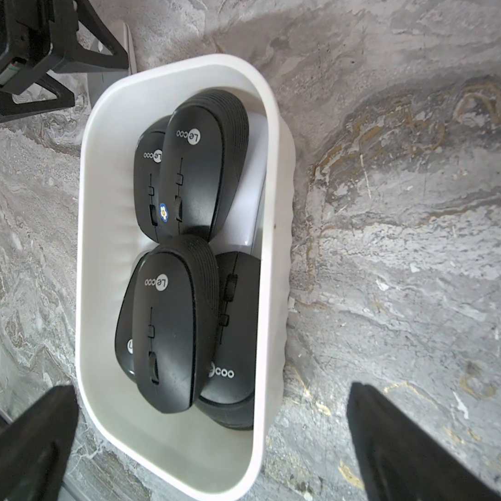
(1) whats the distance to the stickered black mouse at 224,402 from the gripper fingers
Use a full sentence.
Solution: From the fingertips, the distance to the stickered black mouse at 224,402 comes to 96 mm.
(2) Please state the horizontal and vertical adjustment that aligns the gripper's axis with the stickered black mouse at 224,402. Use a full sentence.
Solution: In the gripper frame, pointing the fingers straight at the stickered black mouse at 224,402 calls for a shift of 5 mm right and 78 mm down.
